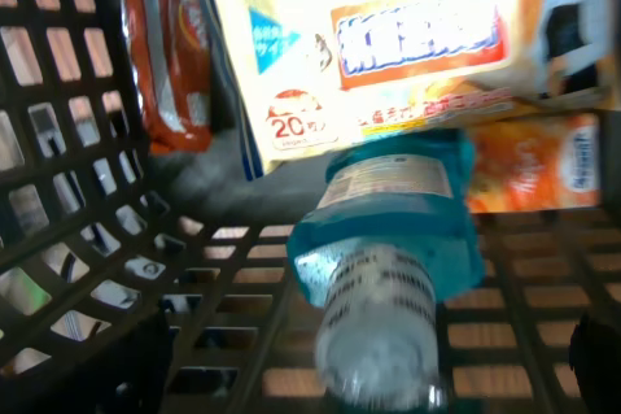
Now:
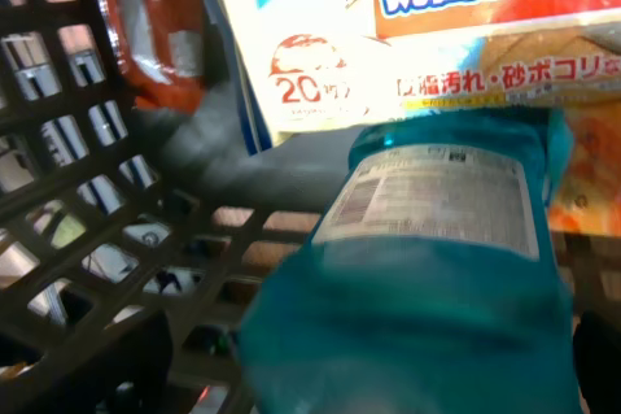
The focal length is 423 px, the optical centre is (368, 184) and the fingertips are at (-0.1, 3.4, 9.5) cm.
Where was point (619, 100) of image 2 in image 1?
[495, 120]
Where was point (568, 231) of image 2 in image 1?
[479, 212]
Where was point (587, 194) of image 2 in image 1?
[487, 182]
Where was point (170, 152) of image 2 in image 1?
[175, 190]
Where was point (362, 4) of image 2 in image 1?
[331, 69]
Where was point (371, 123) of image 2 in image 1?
[339, 149]
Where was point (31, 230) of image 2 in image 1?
[45, 267]
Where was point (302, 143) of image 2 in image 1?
[287, 172]
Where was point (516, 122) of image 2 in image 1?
[437, 141]
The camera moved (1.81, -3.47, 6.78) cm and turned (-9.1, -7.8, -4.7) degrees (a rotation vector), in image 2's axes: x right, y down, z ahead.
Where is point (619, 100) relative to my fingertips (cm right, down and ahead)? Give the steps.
Match in image 1: (495, 120)
Lens distortion: small
Corrected for the turn = (495, 120) rotated by (9.1, 7.8, 4.7) degrees = (575, 58)
Disparity in x = 575 - 619 = -44 px
Pixels from centre = 575 - 368 = 207 px
Depth = (focal length × move right - pixels from centre × move ahead) / disparity = (423 × 1.81 - 207 × 6.78) / (-44) = (765.63 - 1403.46) / (-44) = -637.83 / (-44) = 14.5 cm
Right of the camera = (x - centre x) × depth / focal length = (619 - 368) × 14.5 / 423 = 8.6 cm
Down from the camera = (y - centre y) × depth / focal length = (100 - 184) × 14.5 / 423 = -2.9 cm
From the fingertips = (right, down, depth) - fingertips = (8.6, -2.9, 14.5) - (-0.1, 3.4, 9.5) = (8.7, -6.3, 5.0) cm
Between the fingers? no
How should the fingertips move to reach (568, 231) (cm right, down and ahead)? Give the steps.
Match in image 1: (479, 212)
Lens distortion: small
Corrected for the turn = (479, 212) rotated by (9.1, 7.8, 4.7) degrees = (543, 156)
Disparity in y = 156 - 231 = -75 px
Pixels from centre = 156 - 184 = -28 px
Depth = (focal length × move down - pixels from centre × move ahead) / disparity = (423 × (-3.47) - (-28) × 6.78) / (-75) = (-1467.81 - (-189.84)) / (-75) = -1277.97 / (-75) = 17.0 cm
Right of the camera = (x - centre x) × depth / focal length = (568 - 368) × 17.0 / 423 = 8.0 cm
Down from the camera = (y - centre y) × depth / focal length = (231 - 184) × 17.0 / 423 = 1.9 cm
From the fingertips = (right, down, depth) - fingertips = (8.0, 1.9, 17.0) - (-0.1, 3.4, 9.5) = (8.1, -1.5, 7.5) cm
Between the fingers? no
